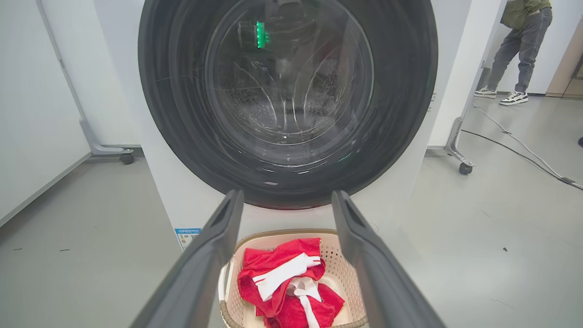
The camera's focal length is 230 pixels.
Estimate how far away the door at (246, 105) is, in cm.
36.8
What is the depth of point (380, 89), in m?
0.368
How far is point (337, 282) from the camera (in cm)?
52.5
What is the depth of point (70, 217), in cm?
75.7
